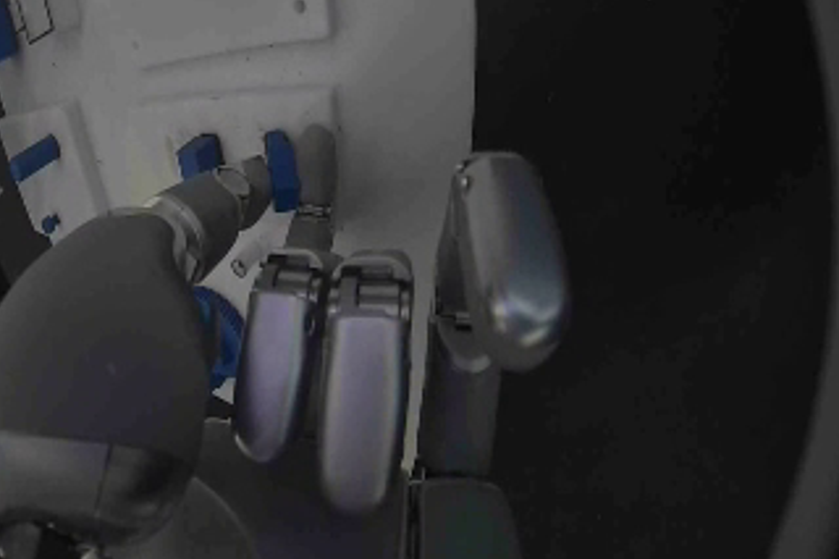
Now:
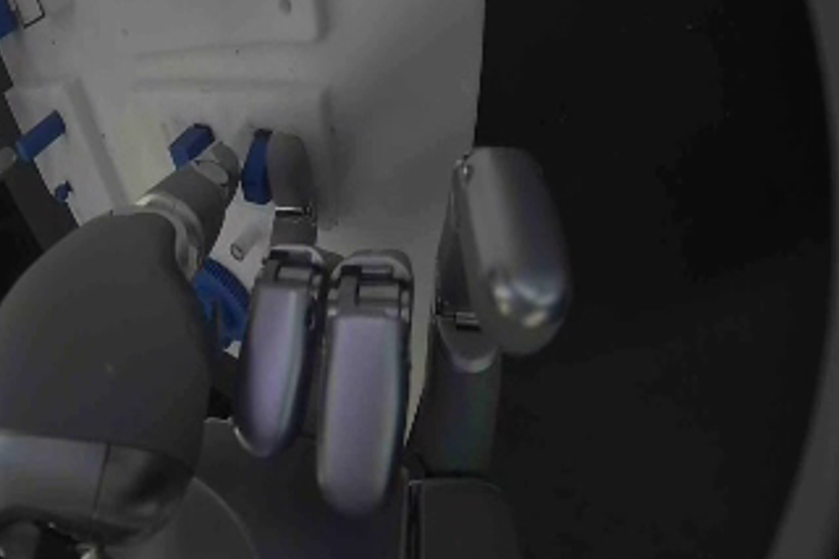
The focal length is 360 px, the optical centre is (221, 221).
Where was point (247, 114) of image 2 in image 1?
[256, 118]
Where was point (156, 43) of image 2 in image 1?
[167, 53]
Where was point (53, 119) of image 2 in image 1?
[48, 142]
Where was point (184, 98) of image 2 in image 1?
[192, 108]
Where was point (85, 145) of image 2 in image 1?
[79, 169]
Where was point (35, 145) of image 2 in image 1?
[27, 166]
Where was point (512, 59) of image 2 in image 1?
[503, 48]
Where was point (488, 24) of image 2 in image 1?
[481, 18]
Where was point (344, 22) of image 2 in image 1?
[352, 24]
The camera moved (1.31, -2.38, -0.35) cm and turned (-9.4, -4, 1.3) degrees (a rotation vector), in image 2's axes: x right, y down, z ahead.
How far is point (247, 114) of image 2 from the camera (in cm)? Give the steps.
Same point in image 1: (256, 118)
Lens distortion: too large to triangulate
Depth by eye ≈ 14.2 cm
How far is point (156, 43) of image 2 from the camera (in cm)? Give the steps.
Same point in image 1: (167, 53)
Lens distortion: too large to triangulate
Depth by eye ≈ 15.3 cm
